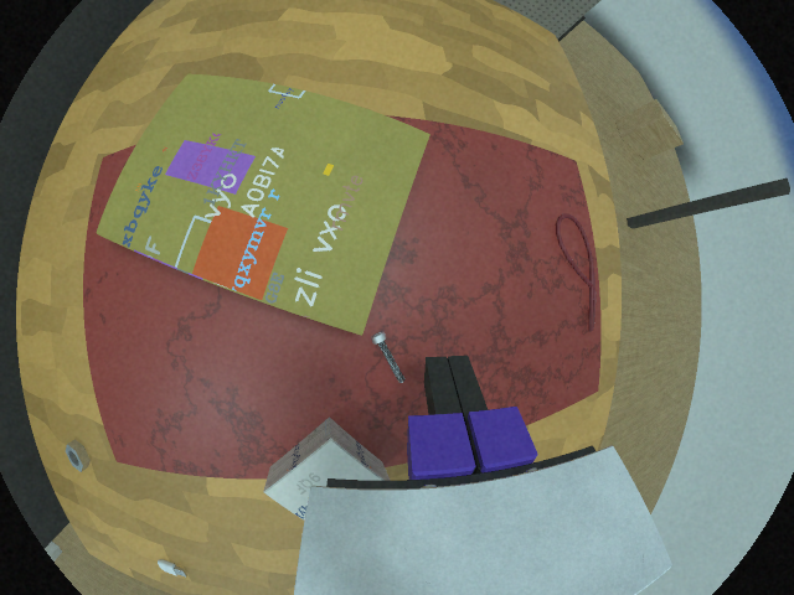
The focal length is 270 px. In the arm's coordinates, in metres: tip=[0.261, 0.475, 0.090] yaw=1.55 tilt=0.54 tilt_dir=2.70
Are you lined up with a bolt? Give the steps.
Bolt: at (387, 355)
Spot straight below the gripper: (417, 353)
Gap right in the picture ≈ -0.022 m
Gap up in the picture ≈ 0.003 m
Picture right, in the arm's axes = (cos(yaw), sin(yaw)) = (cos(1.55), sin(1.55)) = (0.021, 1.000)
Picture up, in the arm's axes = (-sin(yaw), cos(yaw)) = (-1.000, 0.021)
Move = gap right · picture right + gap up · picture up = -0.022 · (0.021, 1.000) + 0.003 · (-1.000, 0.021) = (-0.003, -0.022) m
New position = tip + move = (0.261, 0.475) + (-0.003, -0.022) = (0.258, 0.453) m
Length of the move = √((-0.003)² + (-0.022)²) = 0.022 m
Lined up (within 0.02 m)? 0.022 ≥ 0.02, so no
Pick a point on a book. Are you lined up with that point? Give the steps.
Book: at (268, 195)
Spot straight below the gripper: (417, 353)
Gap right in the picture ≈ -0.095 m
Gap up in the picture ≈ 0.097 m
Picture right, in the arm's axes = (cos(yaw), sin(yaw)) = (cos(1.55), sin(1.55)) = (0.021, 1.000)
Picture up, in the arm's axes = (-sin(yaw), cos(yaw)) = (-1.000, 0.021)
Move = gap right · picture right + gap up · picture up = -0.095 · (0.021, 1.000) + 0.097 · (-1.000, 0.021) = (-0.099, -0.093) m
New position = tip + move = (0.261, 0.475) + (-0.099, -0.093) = (0.162, 0.382) m
Length of the move = √((-0.099)² + (-0.093)²) = 0.136 m
Lined up (within 0.02 m)? 0.136 ≥ 0.02, so no
